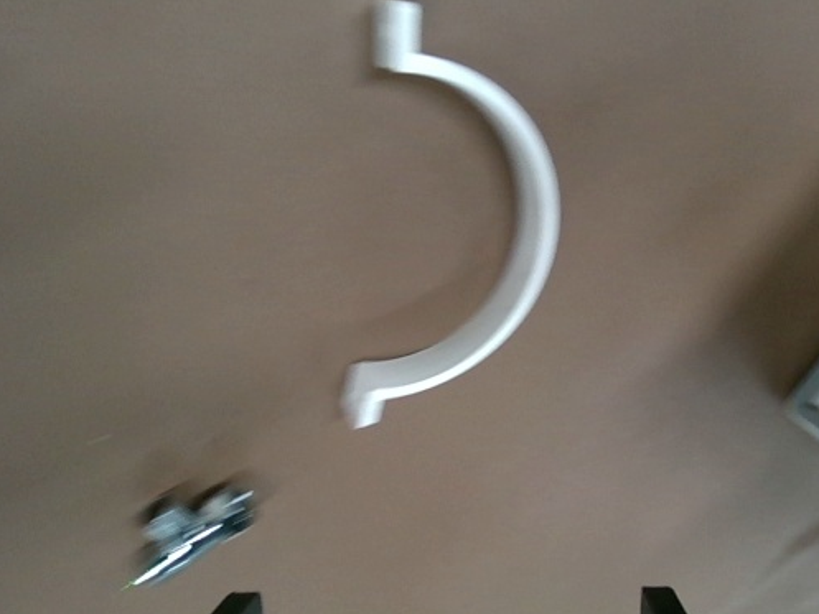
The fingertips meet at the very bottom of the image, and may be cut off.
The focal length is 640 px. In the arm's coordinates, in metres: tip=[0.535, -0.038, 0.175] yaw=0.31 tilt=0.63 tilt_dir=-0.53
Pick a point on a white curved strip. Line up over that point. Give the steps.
White curved strip: at (376, 381)
Where the gripper would land: (303, 315)
Gap right in the picture ≈ 0.028 m
Gap up in the picture ≈ -0.038 m
Picture right, in the arm's axes = (cos(yaw), sin(yaw)) = (cos(0.31), sin(0.31)) = (0.952, 0.305)
Picture up, in the arm's axes = (-sin(yaw), cos(yaw)) = (-0.305, 0.952)
Move = gap right * picture right + gap up * picture up = 0.028 * (0.952, 0.305) + (-0.038) * (-0.305, 0.952) = (0.038, -0.028) m
New position = tip + move = (0.535, -0.038) + (0.038, -0.028) = (0.573, -0.066) m
Distance to move = sqrt(0.038^2 + (-0.028)^2) = 0.047 m
Lined up before the move (within 0.02 m)? 0.047 >= 0.02, so no
